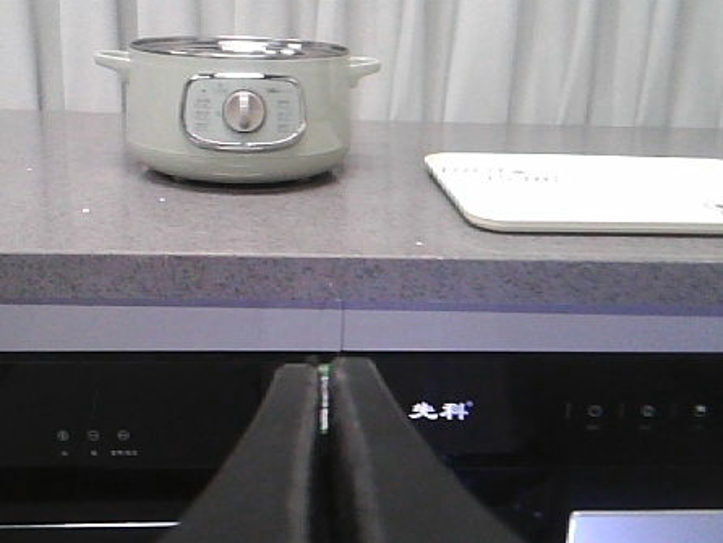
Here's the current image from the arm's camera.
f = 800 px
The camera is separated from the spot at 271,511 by 3.1 in.
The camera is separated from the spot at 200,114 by 29.1 in.
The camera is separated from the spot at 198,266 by 24.2 in.
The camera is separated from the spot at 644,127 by 49.8 in.
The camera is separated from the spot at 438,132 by 45.3 in.
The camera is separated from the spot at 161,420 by 26.3 in.
